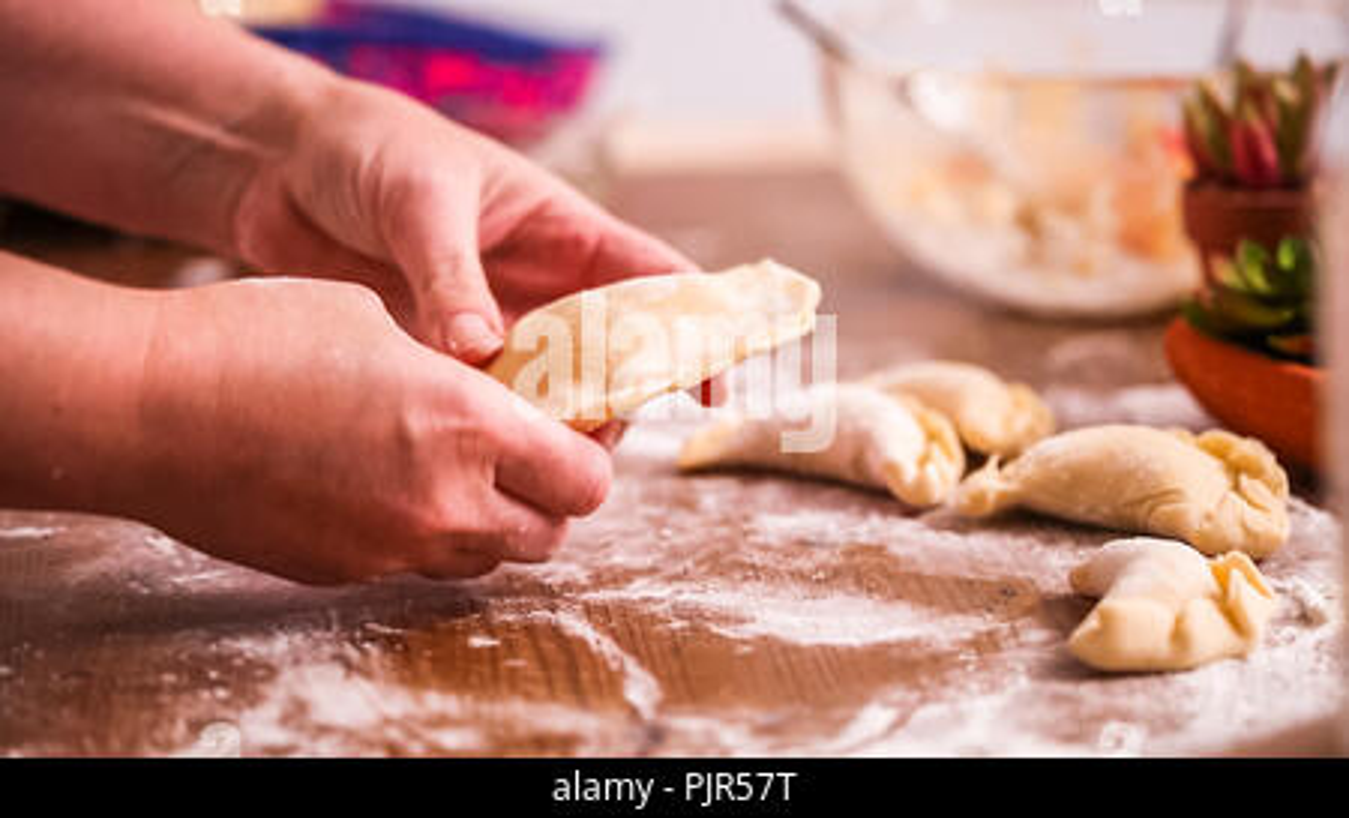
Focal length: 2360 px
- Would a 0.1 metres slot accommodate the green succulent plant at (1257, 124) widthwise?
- Yes
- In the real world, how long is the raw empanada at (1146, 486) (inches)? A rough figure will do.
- 4 inches
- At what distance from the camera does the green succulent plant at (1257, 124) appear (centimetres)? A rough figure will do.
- 84 centimetres
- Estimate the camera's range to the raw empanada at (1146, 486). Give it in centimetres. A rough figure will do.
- 70 centimetres
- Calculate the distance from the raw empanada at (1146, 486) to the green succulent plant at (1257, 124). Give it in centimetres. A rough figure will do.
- 20 centimetres
